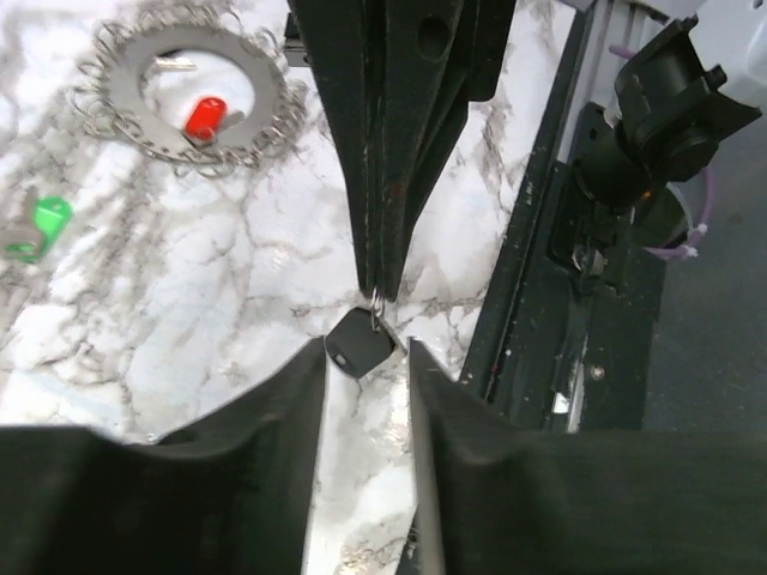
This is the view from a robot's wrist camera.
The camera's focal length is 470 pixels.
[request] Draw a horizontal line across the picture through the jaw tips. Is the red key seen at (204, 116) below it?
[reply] No.
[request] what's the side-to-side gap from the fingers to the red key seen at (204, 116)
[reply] Left by 13.4 centimeters.
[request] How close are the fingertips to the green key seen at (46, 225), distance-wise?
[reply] 27.4 centimeters.
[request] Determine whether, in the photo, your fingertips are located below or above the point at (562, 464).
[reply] Above.
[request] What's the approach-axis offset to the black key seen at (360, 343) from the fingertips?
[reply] 1.0 centimeters.
